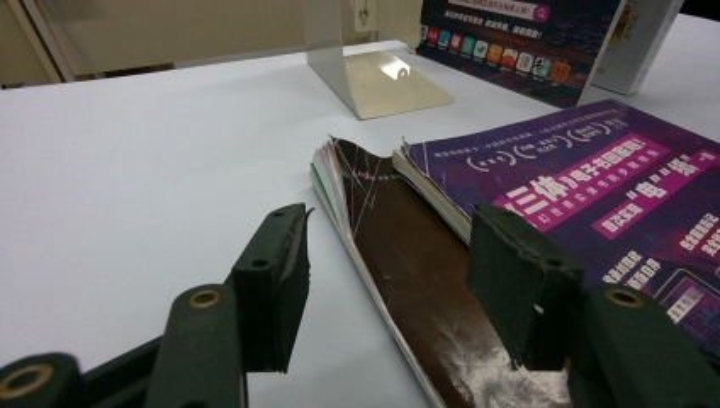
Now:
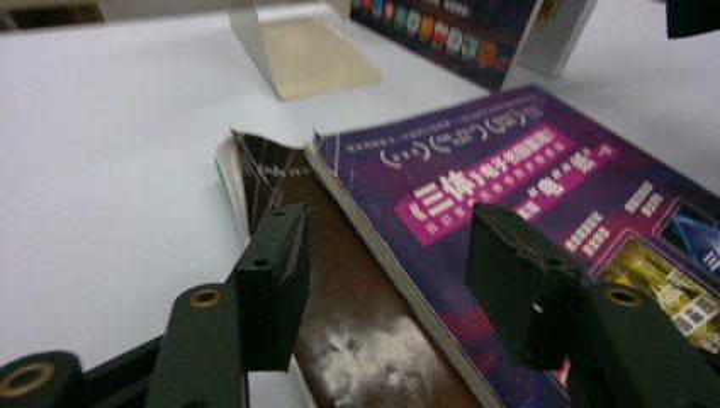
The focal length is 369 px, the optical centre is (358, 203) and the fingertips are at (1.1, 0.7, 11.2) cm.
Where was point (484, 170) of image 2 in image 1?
[575, 175]
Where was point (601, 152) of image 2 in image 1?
[702, 157]
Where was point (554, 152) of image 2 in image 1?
[648, 158]
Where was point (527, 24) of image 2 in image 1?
[604, 39]
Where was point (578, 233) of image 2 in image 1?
[692, 233]
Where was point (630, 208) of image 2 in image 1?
out of view
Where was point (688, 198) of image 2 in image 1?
out of view
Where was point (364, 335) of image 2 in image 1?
[473, 326]
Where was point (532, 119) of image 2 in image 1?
[617, 129]
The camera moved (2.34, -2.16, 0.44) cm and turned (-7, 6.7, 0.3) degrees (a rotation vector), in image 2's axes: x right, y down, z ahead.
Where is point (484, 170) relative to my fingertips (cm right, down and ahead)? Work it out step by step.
Same point in image 1: (575, 175)
Lens distortion: small
Without the rotation = (575, 175) rotated by (7, -6.7, -0.3) degrees = (523, 131)
Parallax in x = 523 - 484 = 39 px
Pixels from centre = 523 - 358 = 165 px
Depth = (focal length * move right - pixels from centre * move ahead) / parallax = (369 * 2.34 - 165 * 0.44) / 39 = (863.46 - 72.6) / 39 = 790.86 / 39 = 20.3 cm
Right of the camera = (x - centre x) * depth / focal length = (484 - 358) * 20.3 / 369 = 6.9 cm
Down from the camera = (y - centre y) * depth / focal length = (170 - 203) * 20.3 / 369 = -1.8 cm
From the fingertips = (right, down, depth) - fingertips = (6.9, -1.8, 20.3) - (1.1, 0.7, 11.2) = (5.8, -2.5, 9.1) cm
If I closed now, would that point be between the fingertips? no
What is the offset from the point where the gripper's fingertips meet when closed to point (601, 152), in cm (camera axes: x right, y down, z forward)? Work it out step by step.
Same point in image 1: (702, 157)
Lens distortion: small
Without the rotation = (702, 157) rotated by (7, -6.7, -0.3) degrees = (635, 115)
Parallax in y = 115 - 152 = -37 px
Pixels from centre = 115 - 203 = -88 px
Depth = (focal length * move down - pixels from centre * move ahead) / parallax = (369 * (-2.16) - (-88) * 0.44) / (-37) = (-797.04 - (-38.72)) / (-37) = -758.32 / (-37) = 20.5 cm
Right of the camera: about 13.7 cm
Down from the camera: about -2.9 cm
From the fingertips = (right, down, depth) - fingertips = (13.7, -2.9, 20.5) - (1.1, 0.7, 11.2) = (12.6, -3.6, 9.3) cm
If I closed now, would that point be between the fingertips? no
